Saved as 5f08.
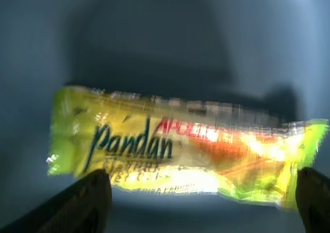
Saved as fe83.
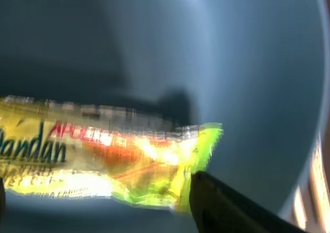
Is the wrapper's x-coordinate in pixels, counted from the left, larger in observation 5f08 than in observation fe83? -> Yes
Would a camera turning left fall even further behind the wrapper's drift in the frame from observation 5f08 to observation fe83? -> No
